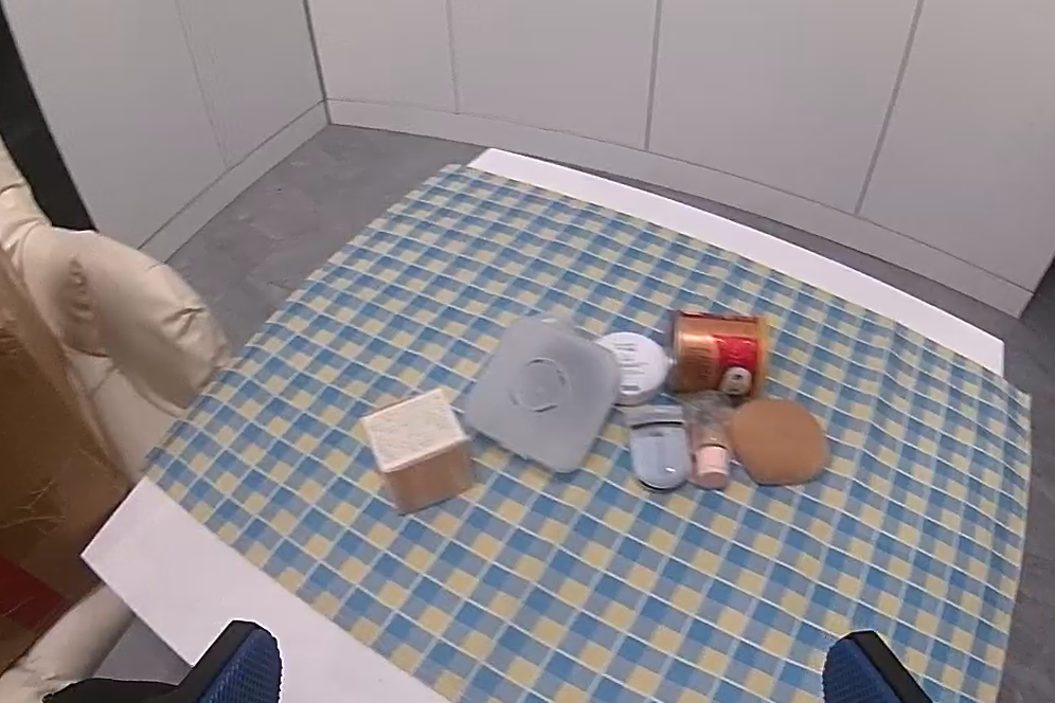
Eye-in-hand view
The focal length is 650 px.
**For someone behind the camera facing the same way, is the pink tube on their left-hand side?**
no

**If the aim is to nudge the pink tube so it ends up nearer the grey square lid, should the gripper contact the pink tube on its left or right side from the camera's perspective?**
right

